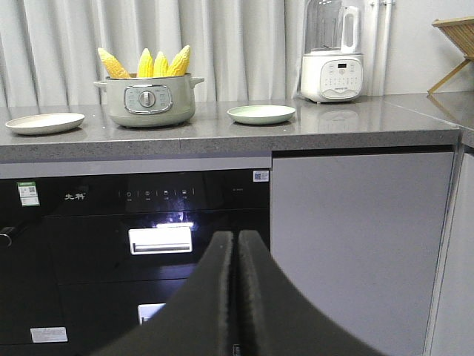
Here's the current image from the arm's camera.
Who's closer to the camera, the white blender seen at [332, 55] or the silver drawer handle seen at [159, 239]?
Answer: the silver drawer handle
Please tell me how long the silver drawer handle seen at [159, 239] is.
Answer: approximately 0.5ft
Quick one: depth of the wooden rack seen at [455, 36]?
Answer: approximately 4.3ft
